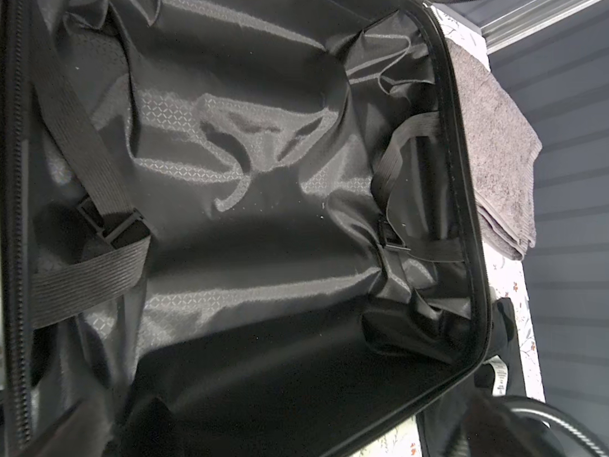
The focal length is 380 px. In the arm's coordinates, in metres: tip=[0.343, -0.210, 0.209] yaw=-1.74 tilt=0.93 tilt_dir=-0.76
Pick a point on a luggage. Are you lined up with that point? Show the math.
Luggage: at (241, 158)
Going straight down, the gripper lands at: (119, 360)
Gap right in the picture ~ 0.083 m
Gap up in the picture ~ 0.134 m
Picture right, in the arm's axes = (cos(yaw), sin(yaw)) = (cos(-1.74), sin(-1.74)) = (-0.168, -0.986)
Picture up, in the arm's axes = (-sin(yaw), cos(yaw)) = (0.986, -0.168)
Move = gap right * picture right + gap up * picture up = 0.083 * (-0.168, -0.986) + 0.134 * (0.986, -0.168) = (0.118, -0.104) m
New position = tip + move = (0.343, -0.210) + (0.118, -0.104) = (0.461, -0.314) m
Distance to move = sqrt(0.118**2 + (-0.104)**2) = 0.157 m
Lined up (within 0.02 m)? 0.157 >= 0.02, so no
